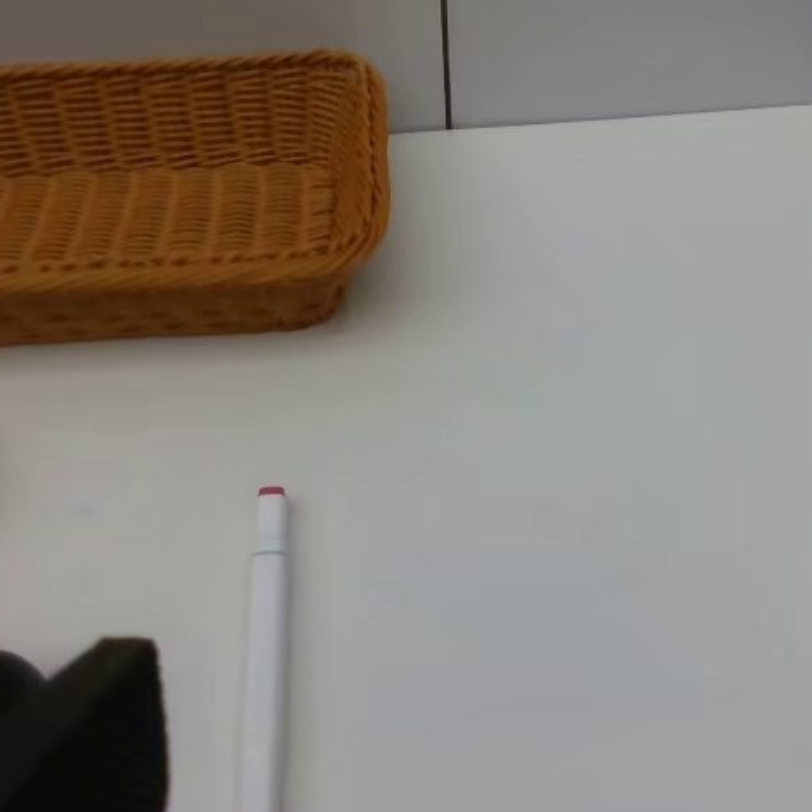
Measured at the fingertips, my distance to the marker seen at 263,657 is 30.7 centimeters.
